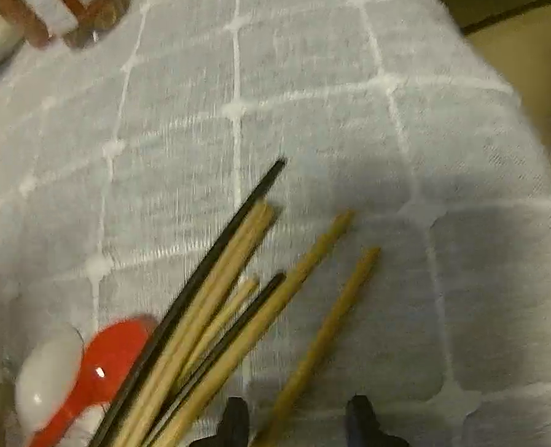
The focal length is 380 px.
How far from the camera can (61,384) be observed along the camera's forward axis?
0.141 metres

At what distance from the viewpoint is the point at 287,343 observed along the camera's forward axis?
0.128m

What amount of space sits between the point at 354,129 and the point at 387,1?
0.101 metres

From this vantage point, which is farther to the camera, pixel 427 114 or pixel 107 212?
pixel 107 212

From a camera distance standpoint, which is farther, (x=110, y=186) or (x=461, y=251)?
(x=110, y=186)

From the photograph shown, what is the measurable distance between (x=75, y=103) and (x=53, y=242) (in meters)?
0.103

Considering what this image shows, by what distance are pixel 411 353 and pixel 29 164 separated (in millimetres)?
249

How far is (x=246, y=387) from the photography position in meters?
0.125

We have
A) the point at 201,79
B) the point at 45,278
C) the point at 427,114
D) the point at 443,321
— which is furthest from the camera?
the point at 201,79

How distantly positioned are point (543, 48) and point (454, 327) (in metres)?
0.720

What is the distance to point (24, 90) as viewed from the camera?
26.0 cm

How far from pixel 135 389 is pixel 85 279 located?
0.210 ft

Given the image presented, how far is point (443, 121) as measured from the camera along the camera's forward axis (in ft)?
0.488

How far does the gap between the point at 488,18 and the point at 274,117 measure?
2.111ft

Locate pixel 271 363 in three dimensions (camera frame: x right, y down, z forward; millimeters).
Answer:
(-2, 49, 126)

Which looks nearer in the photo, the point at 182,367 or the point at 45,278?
the point at 182,367

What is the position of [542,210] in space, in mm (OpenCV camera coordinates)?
(104, -11, 123)

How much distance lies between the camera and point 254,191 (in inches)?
6.17

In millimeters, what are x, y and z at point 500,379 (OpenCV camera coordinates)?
(76, 49, 102)

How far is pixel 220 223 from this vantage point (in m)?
0.155

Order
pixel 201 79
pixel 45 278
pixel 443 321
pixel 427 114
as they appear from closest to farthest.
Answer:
pixel 443 321, pixel 427 114, pixel 45 278, pixel 201 79

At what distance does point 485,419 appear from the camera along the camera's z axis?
98 millimetres

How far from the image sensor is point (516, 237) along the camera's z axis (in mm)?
121
